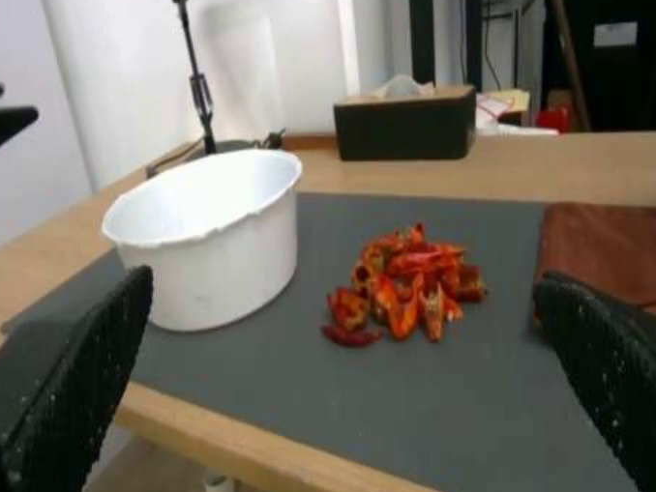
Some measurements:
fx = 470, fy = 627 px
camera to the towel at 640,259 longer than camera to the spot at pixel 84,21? No.
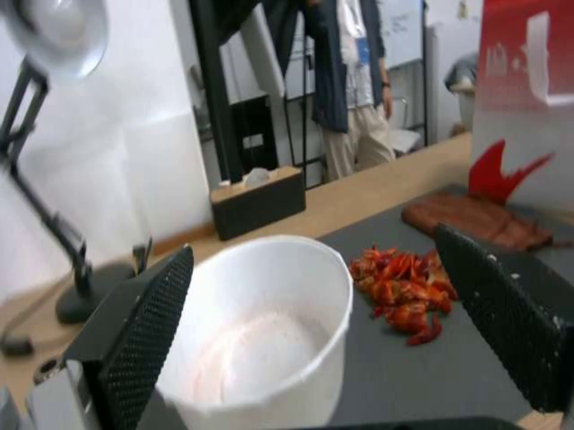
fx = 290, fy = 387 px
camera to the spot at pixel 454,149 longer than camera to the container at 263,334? Yes.
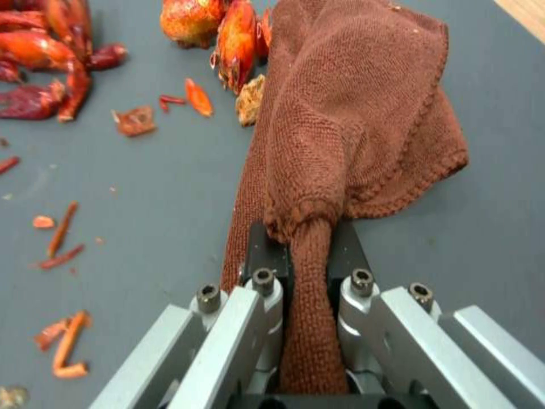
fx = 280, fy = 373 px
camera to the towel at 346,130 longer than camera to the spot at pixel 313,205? Yes.
